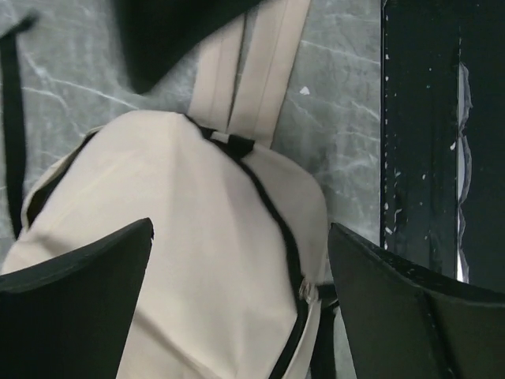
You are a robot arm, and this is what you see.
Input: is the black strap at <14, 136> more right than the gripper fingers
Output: nope
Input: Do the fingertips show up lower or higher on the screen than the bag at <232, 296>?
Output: higher
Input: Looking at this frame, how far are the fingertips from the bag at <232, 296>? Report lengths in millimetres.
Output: approx. 114 millimetres
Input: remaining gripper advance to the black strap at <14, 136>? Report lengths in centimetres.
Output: approx. 24.8 centimetres
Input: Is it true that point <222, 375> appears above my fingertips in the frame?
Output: nope
